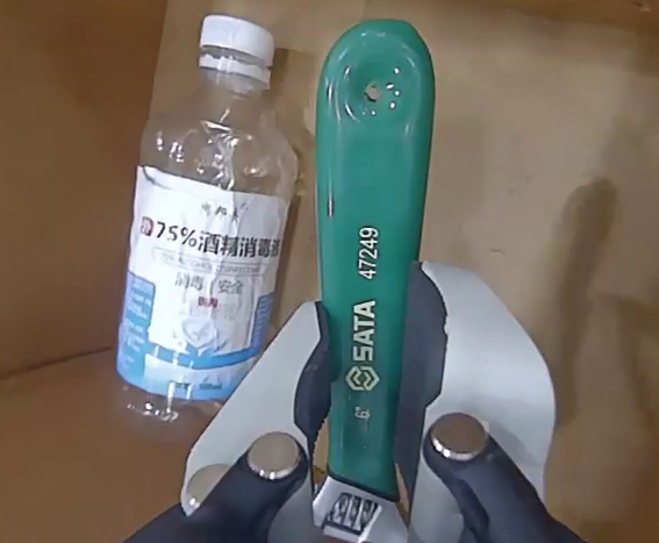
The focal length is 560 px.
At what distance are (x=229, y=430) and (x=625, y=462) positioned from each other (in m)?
0.171

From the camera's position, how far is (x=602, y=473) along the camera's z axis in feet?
0.662

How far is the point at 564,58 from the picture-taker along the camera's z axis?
0.202 meters

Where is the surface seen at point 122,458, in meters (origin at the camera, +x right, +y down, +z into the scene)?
(-0.093, 0.083, 0.248)

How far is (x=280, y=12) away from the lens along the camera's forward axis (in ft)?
0.872

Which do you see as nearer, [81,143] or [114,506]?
[114,506]

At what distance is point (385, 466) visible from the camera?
0.139 m

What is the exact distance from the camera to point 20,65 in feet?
0.809

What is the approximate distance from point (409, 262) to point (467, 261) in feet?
0.376

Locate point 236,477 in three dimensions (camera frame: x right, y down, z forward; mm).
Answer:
(-14, 31, 83)

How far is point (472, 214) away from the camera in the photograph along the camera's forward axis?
0.226 meters

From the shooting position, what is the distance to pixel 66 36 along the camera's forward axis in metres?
0.259

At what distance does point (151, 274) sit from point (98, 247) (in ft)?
0.322

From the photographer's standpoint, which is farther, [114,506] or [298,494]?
[114,506]

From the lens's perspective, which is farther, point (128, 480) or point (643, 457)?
point (128, 480)

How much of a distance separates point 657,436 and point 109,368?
0.889 ft

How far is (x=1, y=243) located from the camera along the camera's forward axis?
0.266 meters

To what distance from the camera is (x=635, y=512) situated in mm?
193

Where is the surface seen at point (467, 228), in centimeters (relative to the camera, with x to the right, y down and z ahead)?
(5.5, -1.7, 22.8)

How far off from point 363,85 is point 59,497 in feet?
0.663

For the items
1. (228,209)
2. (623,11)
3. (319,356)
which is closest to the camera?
(319,356)

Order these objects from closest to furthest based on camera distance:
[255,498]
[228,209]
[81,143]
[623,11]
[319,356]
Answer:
[255,498] < [319,356] < [623,11] < [228,209] < [81,143]

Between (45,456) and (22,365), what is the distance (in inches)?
2.83
